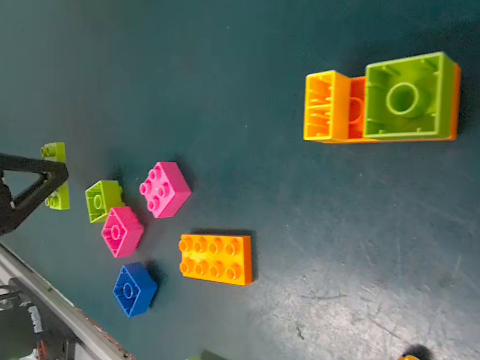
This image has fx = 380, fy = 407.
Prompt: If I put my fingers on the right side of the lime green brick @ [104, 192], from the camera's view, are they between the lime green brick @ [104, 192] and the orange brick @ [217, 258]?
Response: yes

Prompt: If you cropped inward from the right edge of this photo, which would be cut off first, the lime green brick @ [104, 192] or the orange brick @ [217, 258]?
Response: the orange brick

